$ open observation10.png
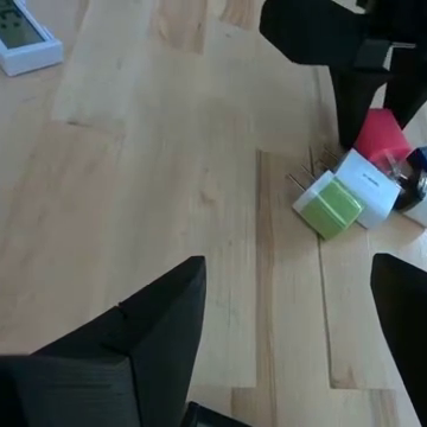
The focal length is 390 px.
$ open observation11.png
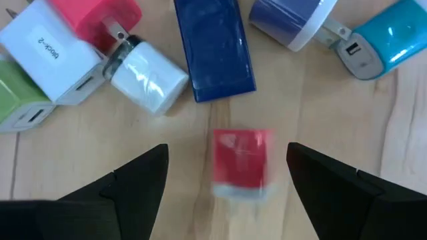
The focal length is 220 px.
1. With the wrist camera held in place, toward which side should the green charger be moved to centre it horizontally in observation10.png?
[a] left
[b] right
a
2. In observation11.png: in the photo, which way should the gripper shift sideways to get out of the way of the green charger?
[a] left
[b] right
b
